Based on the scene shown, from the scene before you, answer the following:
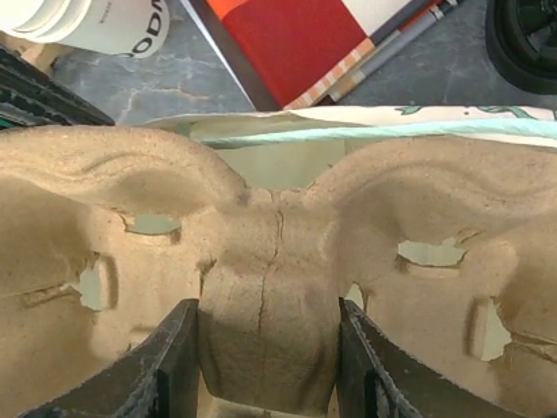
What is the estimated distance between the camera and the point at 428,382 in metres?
0.086

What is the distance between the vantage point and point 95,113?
16.2 centimetres

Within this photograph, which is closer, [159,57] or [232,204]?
[232,204]

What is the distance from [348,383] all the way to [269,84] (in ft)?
1.135

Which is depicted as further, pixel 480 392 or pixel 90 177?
pixel 480 392

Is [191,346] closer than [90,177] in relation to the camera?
Yes

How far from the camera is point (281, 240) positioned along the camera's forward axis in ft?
0.425

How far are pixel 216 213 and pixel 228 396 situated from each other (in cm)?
4.6

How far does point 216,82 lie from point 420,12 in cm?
17.3

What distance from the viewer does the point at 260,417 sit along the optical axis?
13.4 cm

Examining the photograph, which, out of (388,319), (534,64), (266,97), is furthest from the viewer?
(266,97)

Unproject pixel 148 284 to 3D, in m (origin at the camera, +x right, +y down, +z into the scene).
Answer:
(-0.045, 0.026, 0.182)

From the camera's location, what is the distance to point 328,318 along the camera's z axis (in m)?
0.124

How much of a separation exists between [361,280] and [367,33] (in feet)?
0.940

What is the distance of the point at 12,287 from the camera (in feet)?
0.546

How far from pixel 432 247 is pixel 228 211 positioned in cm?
6.6

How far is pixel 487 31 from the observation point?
358 mm

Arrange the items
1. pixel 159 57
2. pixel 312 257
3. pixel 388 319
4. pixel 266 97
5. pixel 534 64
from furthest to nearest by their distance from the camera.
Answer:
pixel 159 57
pixel 266 97
pixel 534 64
pixel 388 319
pixel 312 257

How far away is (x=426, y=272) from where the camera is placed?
0.162 metres

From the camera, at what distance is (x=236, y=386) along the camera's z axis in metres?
0.128

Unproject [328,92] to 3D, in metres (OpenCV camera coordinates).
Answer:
(0.038, -0.088, 0.409)

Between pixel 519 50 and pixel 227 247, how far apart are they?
26.6cm

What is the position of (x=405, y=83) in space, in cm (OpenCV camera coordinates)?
(9.4, -9.2, 39.7)
